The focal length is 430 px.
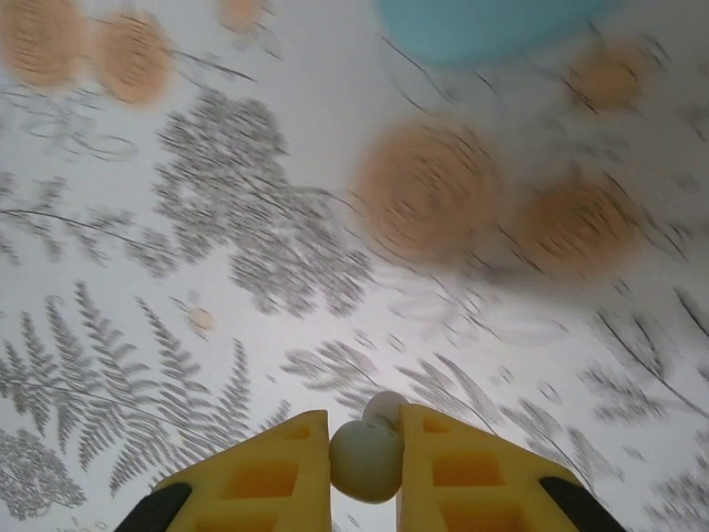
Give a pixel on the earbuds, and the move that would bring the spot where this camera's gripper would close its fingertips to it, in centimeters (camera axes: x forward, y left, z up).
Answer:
(363, 460), offset (-1.5, 0.0, 0.0)

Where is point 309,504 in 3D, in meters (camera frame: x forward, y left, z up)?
(0.058, 0.006, -0.032)

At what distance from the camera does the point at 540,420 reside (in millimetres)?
131

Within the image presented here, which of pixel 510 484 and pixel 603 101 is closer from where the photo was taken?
pixel 510 484

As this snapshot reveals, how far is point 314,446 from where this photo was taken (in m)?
0.07

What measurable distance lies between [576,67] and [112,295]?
173 millimetres

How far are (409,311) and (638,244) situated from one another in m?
0.07

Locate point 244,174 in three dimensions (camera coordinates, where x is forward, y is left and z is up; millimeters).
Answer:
(140, 37, 29)

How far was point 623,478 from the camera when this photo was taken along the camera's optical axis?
5.04 inches

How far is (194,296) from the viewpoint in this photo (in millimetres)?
156

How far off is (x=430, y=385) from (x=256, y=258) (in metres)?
0.07

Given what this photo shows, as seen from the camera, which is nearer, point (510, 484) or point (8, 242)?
point (510, 484)

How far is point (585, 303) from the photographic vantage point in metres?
0.12

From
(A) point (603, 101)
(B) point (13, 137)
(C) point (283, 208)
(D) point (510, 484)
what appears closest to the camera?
(D) point (510, 484)

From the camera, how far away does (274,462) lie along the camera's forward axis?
71 millimetres

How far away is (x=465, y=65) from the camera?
0.11 meters

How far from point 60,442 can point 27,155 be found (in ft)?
0.42

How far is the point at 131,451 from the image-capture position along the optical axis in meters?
0.19
